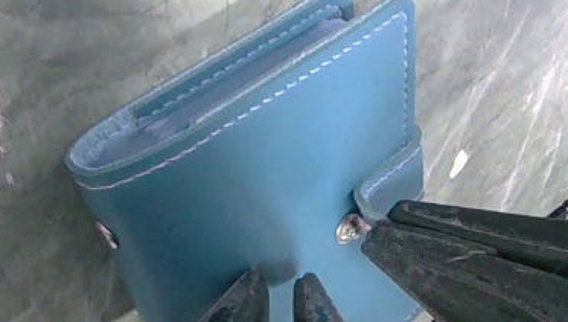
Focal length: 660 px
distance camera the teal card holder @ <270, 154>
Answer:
13.0 cm
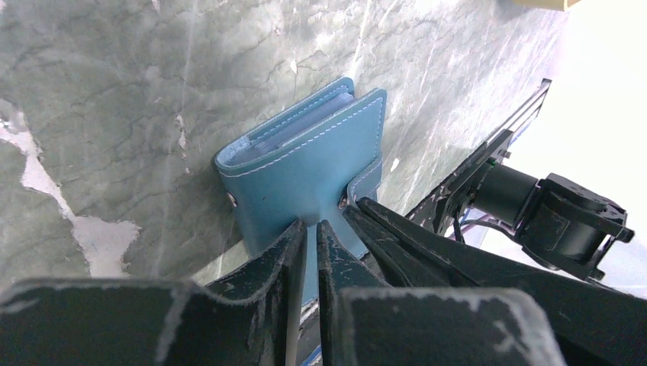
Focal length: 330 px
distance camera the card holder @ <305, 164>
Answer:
12.8 cm
